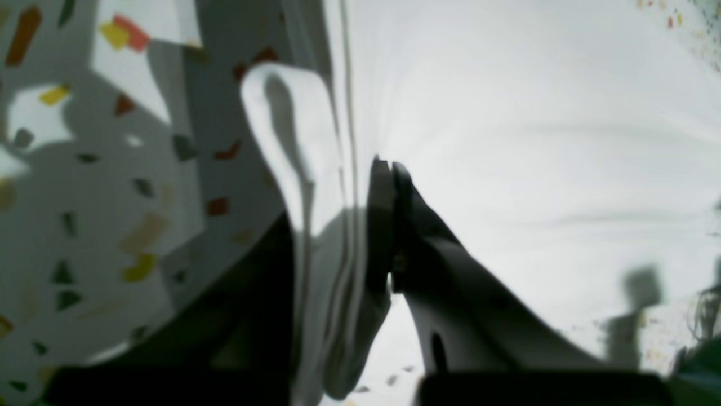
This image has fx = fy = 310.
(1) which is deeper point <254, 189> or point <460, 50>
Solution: point <460, 50>
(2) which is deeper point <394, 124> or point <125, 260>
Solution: point <394, 124>
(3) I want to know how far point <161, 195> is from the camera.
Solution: ~11.8 centimetres
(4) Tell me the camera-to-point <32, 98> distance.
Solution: ~9.9 centimetres
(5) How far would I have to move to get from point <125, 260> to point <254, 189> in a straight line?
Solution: ~5.4 centimetres
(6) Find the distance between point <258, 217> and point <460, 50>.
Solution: ~13.2 centimetres
